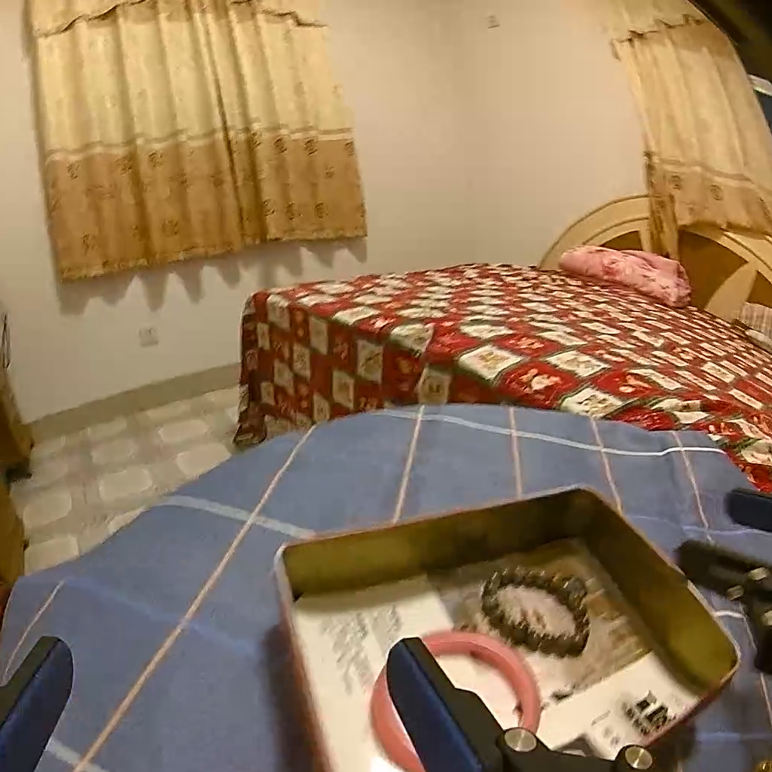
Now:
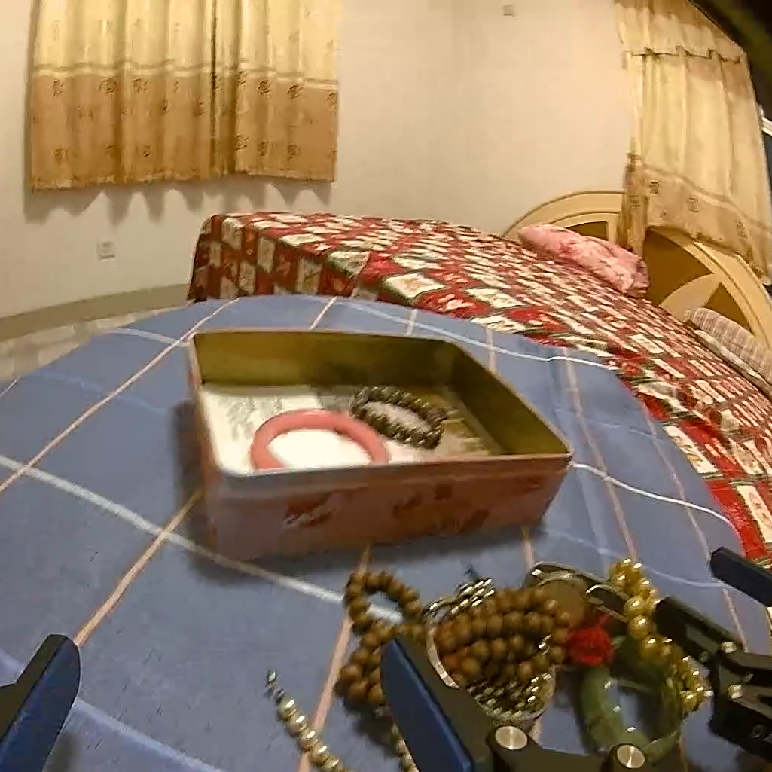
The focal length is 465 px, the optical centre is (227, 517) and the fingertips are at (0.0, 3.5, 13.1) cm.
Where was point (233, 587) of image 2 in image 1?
out of view
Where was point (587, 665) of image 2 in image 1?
out of view
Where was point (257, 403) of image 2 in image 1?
[368, 621]
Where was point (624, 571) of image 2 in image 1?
out of view
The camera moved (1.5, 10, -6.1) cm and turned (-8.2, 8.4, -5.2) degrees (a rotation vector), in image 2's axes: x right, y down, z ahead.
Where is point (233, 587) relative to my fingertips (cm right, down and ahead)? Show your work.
Same point in image 1: out of view, so can't triangulate
Estimated depth ≈ 19.5 cm
Right of the camera = (x - centre x) · depth / focal length = (233 - 227) · 19.5 / 465 = 0.3 cm
Down from the camera = (y - centre y) · depth / focal length = (587 - 517) · 19.5 / 465 = 2.9 cm
From the fingertips = (right, down, depth) - fingertips = (0.3, 2.9, 19.5) - (0.0, 3.5, 13.1) = (0.3, -0.6, 6.4) cm
Between the fingers? no
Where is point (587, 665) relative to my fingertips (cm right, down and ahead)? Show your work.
Same point in image 1: out of view, so can't triangulate
Estimated depth ≈ 14.4 cm
Right of the camera ≈ 15.1 cm
Down from the camera ≈ 6.2 cm
From the fingertips = (right, down, depth) - fingertips = (15.1, 6.2, 14.4) - (0.0, 3.5, 13.1) = (15.1, 2.7, 1.3) cm
Between the fingers? no
